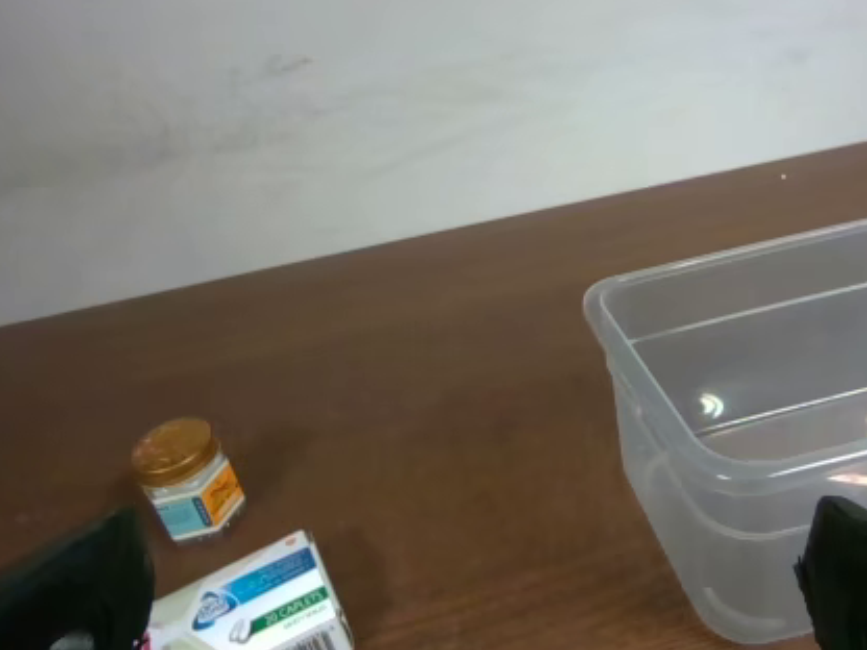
Q1. Would the jar sit on the right once the photo is rotated through 180 degrees? Return JSON.
A1. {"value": "yes"}

Q2. Turning the photo upside down by spinning it 180 degrees, on which side would the jar appear, left or right? Return JSON.
A2. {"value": "right"}

